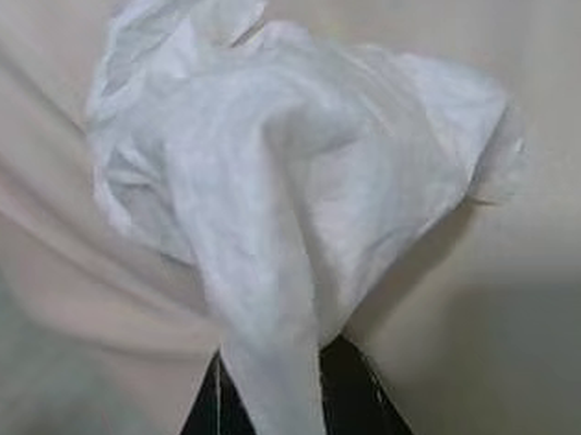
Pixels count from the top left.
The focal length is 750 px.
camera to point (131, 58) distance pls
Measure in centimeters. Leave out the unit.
10.9
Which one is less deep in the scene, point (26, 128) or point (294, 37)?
point (294, 37)
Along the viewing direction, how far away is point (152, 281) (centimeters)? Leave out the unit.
11.6
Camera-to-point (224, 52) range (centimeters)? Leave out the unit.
10.5
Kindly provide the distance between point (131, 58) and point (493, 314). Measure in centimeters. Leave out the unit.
6.2
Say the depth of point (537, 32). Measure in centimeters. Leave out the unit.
11.1
